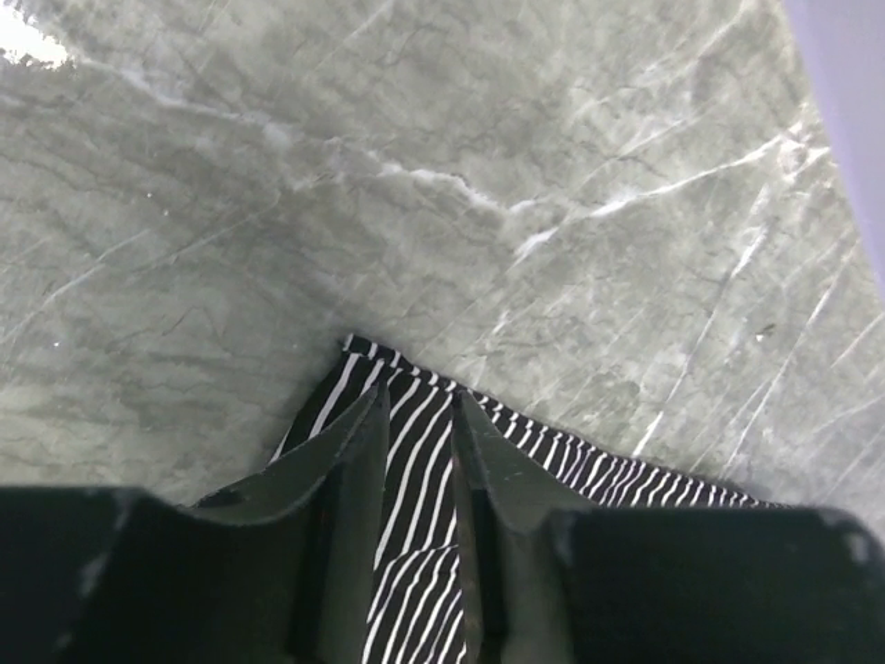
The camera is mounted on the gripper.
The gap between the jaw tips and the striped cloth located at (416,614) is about 0.142 m.
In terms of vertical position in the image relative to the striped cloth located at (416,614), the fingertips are further up.
